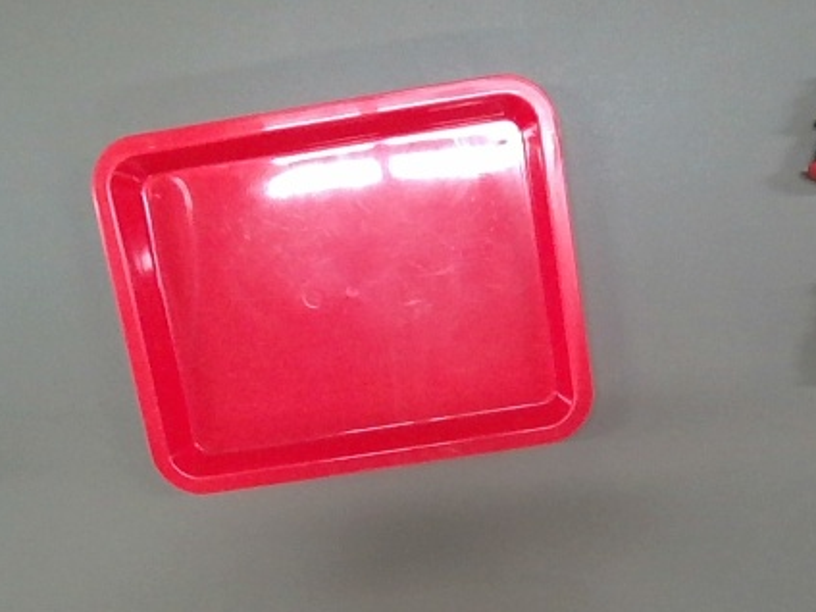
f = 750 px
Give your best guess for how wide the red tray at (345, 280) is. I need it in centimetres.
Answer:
32.2 centimetres
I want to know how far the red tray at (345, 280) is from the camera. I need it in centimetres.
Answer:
55.6 centimetres
